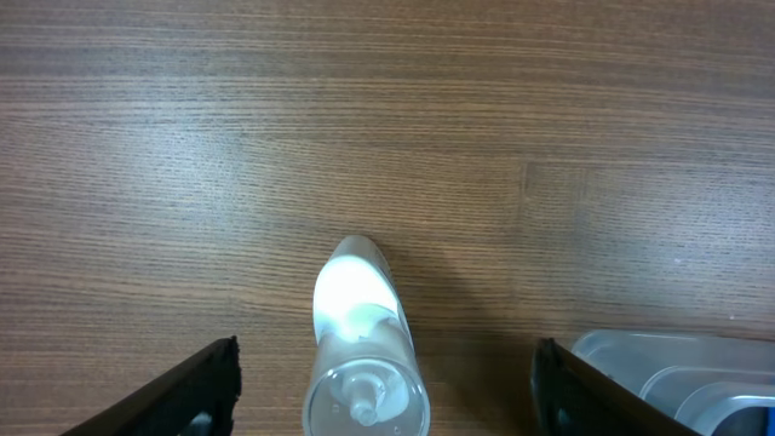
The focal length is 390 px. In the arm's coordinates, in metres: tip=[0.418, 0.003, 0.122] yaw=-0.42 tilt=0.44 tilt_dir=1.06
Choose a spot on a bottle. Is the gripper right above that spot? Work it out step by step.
Bottle: pixel (365, 353)
Spot straight below the gripper: (384, 357)
Offset right in the picture ≈ -0.005 m
Offset up in the picture ≈ 0.002 m
Picture right, in the arm's axes = (cos(yaw), sin(yaw)) = (cos(-0.42), sin(-0.42)) = (0.913, -0.408)
Picture up, in the arm's axes = (-sin(yaw), cos(yaw)) = (0.408, 0.913)
Move = offset right × picture right + offset up × picture up = -0.005 × (0.913, -0.408) + 0.002 × (0.408, 0.913) = (-0.004, 0.004) m
Goal = tip + move = (0.418, 0.003) + (-0.004, 0.004) = (0.414, 0.007) m
Distance to move = √((-0.004)² + 0.004²) = 0.006 m
Lined up (within 0.02 m)? 0.006 < 0.02, so yes
